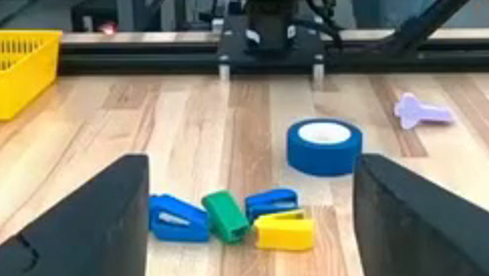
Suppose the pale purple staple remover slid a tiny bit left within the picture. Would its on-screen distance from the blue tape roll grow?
no

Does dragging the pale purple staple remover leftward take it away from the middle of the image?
no

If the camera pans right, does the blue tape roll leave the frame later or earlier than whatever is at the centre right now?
later

